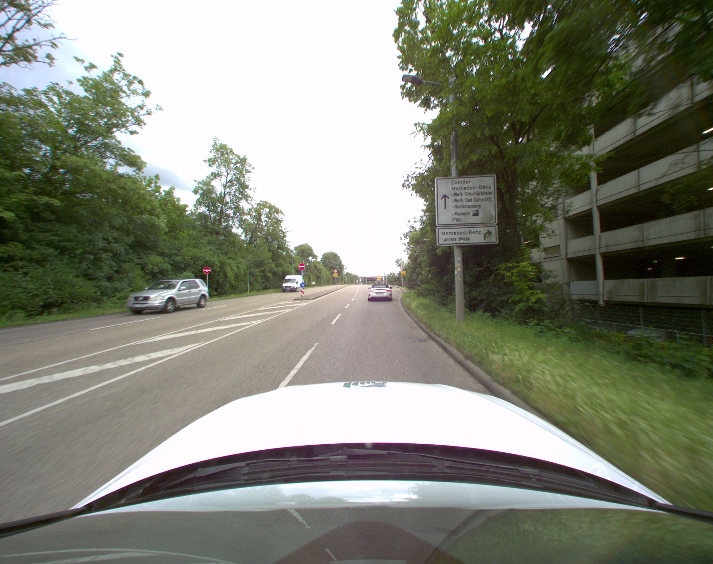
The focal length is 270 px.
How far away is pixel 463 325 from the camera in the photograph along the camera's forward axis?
7.09 metres

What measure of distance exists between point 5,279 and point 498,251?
19825 mm

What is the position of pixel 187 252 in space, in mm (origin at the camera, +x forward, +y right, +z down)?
(21299, -13875, -2189)

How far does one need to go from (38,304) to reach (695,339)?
2868cm

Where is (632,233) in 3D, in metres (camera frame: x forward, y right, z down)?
(14.35, 14.59, -2.51)

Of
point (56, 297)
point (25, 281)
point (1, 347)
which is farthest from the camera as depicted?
point (56, 297)

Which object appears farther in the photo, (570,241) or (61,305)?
(570,241)

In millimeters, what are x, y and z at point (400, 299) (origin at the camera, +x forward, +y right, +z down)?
(18832, 2737, 1351)

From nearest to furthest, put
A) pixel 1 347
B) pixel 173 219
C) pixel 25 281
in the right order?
1. pixel 1 347
2. pixel 25 281
3. pixel 173 219

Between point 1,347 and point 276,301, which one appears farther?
point 276,301

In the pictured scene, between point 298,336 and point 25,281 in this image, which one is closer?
point 298,336

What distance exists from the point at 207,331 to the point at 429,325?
6.72 m

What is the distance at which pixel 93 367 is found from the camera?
486cm

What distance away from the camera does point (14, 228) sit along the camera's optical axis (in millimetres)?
13494

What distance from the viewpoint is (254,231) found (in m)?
39.8

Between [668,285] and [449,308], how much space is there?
11.3 m

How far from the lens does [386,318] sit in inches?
414

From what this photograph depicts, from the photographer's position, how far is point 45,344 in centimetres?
654

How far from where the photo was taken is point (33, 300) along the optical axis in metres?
11.1

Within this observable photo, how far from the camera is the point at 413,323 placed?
913cm

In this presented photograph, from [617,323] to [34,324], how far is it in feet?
94.7

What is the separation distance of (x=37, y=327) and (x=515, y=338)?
49.0 ft

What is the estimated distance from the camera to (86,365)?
5003 millimetres
